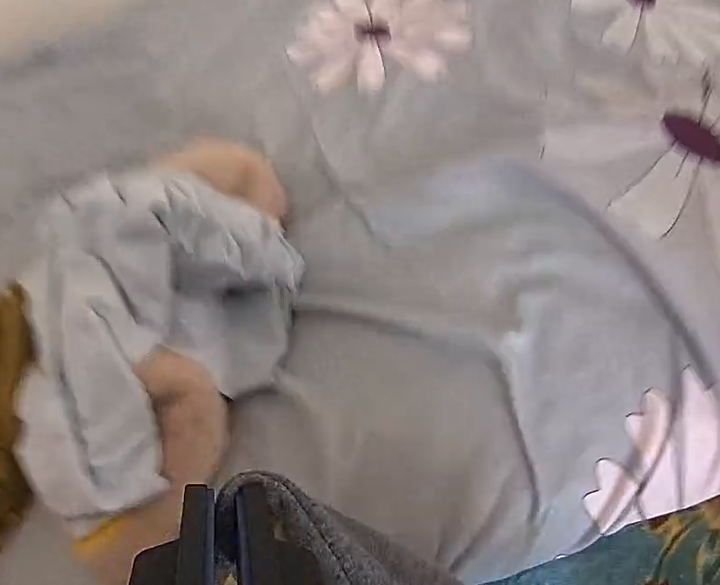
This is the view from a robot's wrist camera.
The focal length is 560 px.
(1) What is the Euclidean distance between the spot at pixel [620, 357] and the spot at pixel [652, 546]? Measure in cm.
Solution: They're about 9.6 cm apart.
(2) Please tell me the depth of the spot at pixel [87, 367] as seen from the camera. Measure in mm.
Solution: 271 mm or so.
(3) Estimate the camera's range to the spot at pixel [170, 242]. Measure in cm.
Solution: The depth is 29.3 cm.
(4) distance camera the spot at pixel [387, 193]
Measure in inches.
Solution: Around 14.8 in.
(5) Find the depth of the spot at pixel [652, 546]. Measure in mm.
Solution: It's 232 mm away.
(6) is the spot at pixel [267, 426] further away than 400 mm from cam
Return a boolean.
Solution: false
